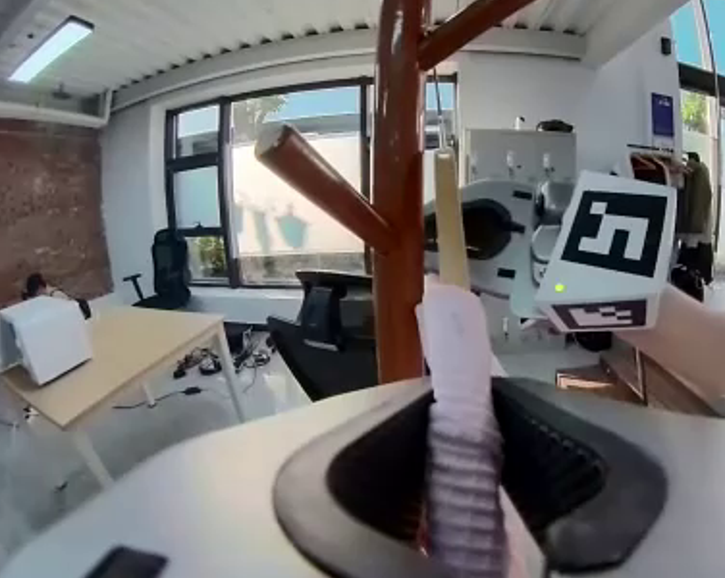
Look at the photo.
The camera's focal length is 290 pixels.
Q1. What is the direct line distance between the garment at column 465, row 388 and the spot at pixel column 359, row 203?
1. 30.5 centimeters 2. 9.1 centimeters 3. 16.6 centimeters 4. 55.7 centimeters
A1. 2

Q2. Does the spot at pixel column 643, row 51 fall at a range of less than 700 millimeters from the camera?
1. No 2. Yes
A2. 1

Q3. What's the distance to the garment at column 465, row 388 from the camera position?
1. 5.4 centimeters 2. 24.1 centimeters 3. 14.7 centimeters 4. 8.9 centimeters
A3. 4

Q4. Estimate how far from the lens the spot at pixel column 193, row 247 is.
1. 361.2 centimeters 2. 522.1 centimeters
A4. 1

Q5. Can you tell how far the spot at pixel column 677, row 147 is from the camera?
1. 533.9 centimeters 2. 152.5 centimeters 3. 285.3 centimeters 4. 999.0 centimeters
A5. 2

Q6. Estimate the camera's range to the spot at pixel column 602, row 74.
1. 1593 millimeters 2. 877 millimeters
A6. 1

